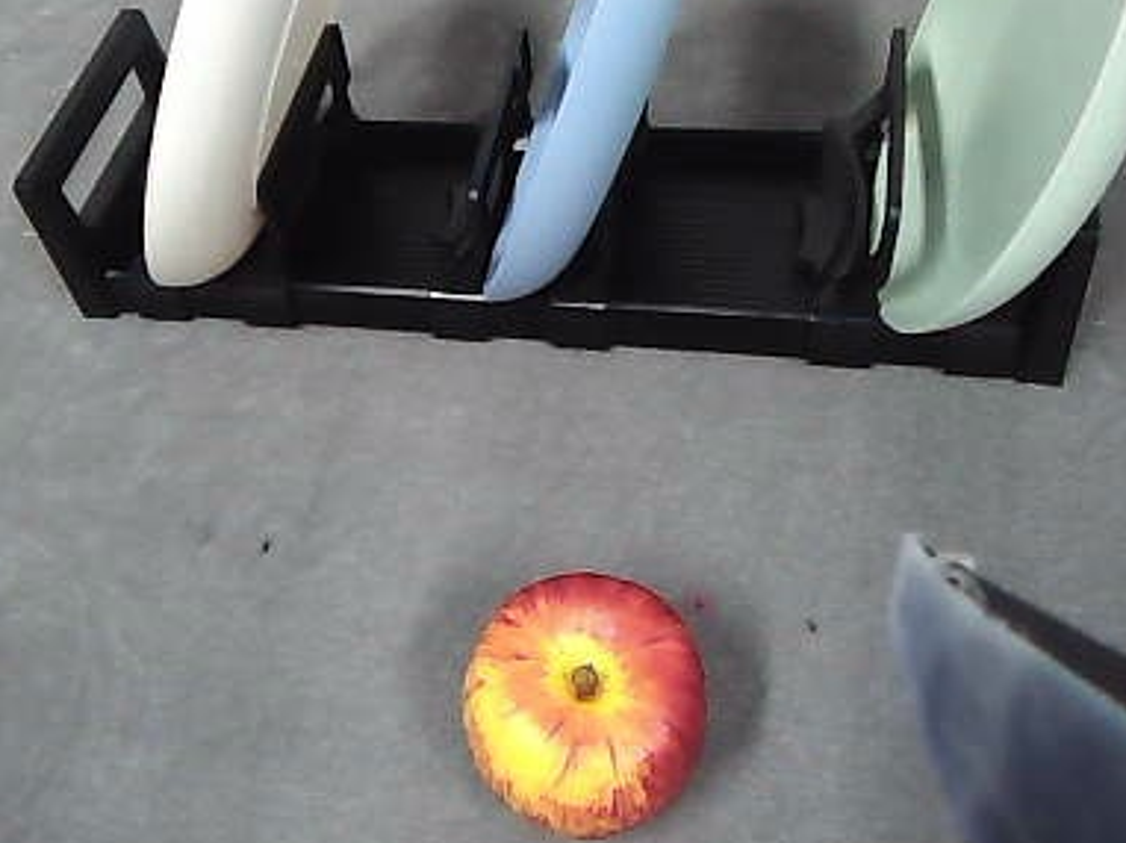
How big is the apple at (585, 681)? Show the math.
True size ≈ 7.2 cm
Edges: (585, 573), (585, 835)
Apparent size = 835 - 573 = 262 px
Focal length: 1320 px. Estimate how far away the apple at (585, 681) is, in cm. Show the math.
Distance from the camera = focal length · true size / apparent size = 1320 · 7.2 / 262 = 36.3 cm
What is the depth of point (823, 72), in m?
0.615
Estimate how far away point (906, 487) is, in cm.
46.7
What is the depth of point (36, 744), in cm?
45.2
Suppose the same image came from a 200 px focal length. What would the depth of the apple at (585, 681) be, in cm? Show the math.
Distance from the camera = focal length · true size / apparent size = 200 · 7.2 / 262 = 5.5 cm
